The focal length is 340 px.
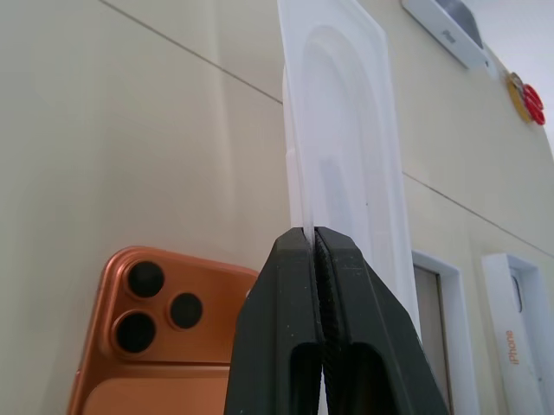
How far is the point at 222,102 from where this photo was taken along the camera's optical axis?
0.661 feet

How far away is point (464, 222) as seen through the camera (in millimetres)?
360

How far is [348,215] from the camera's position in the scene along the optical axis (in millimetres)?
151

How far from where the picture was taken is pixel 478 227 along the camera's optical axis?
14.88 inches

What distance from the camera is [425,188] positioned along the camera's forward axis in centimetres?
32.8

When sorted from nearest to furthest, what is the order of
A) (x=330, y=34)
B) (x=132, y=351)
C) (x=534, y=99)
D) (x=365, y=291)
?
(x=365, y=291) < (x=132, y=351) < (x=330, y=34) < (x=534, y=99)

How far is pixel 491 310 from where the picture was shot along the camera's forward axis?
34.1cm

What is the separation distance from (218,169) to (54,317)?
101 mm

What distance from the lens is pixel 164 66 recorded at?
0.604 feet

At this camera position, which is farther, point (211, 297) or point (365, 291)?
point (211, 297)

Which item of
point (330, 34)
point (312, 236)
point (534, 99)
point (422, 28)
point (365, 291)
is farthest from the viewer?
point (534, 99)

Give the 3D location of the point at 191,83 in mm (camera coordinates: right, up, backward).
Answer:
(-48, 71, -192)

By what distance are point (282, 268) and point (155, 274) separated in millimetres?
76

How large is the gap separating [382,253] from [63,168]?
144 mm

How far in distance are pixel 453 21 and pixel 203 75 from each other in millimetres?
407

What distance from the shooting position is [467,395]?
267 mm

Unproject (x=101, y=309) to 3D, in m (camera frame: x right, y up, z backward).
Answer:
(-0.061, -0.035, -0.119)

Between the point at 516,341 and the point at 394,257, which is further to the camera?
the point at 516,341

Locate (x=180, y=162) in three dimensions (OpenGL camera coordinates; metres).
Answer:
(-0.049, 0.023, -0.173)

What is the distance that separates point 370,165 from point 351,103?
0.03m

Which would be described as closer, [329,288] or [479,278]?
[329,288]

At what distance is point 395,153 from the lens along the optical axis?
19.4 centimetres

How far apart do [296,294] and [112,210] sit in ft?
0.36
